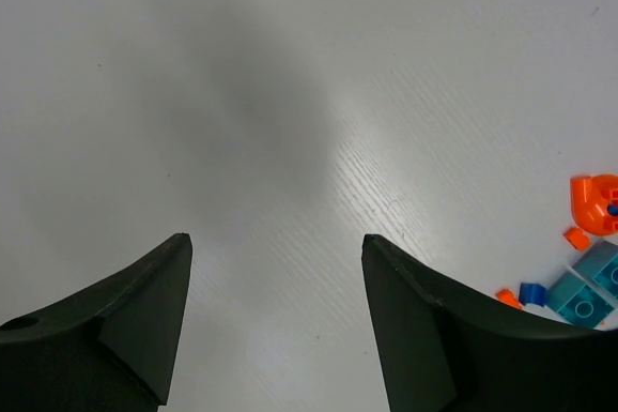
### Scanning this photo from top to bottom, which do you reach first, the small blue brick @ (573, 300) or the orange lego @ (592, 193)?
The orange lego.

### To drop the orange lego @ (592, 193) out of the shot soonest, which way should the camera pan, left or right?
Left.

